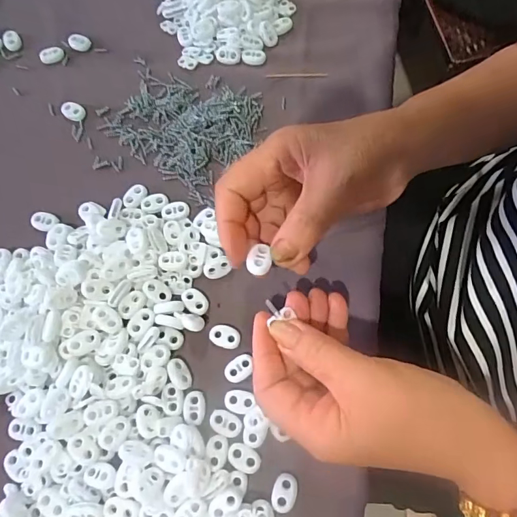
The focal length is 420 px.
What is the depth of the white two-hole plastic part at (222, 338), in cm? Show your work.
Edge pixels: (208, 336), (240, 336)
Real size ≈ 2.3 cm
Size in pixels = 240 − 208 = 32 px
Depth = focal length × real size ÷ size in pixels = 420 × 2.3 ÷ 32 = 30.2 cm
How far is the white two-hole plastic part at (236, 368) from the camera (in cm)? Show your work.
Edge pixels: (238, 355), (238, 383)
Real size ≈ 1.9 cm
Size in pixels = 383 − 355 = 28 px
Depth = focal length × real size ÷ size in pixels = 420 × 1.9 ÷ 28 = 28.5 cm
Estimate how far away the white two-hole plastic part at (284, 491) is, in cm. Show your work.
Edge pixels: (289, 473), (279, 513)
Real size ≈ 2.6 cm
Size in pixels = √((289 − 279)² + (513 − 473)²) = 41 px
Depth = focal length × real size ÷ size in pixels = 420 × 2.6 ÷ 41 = 26.6 cm
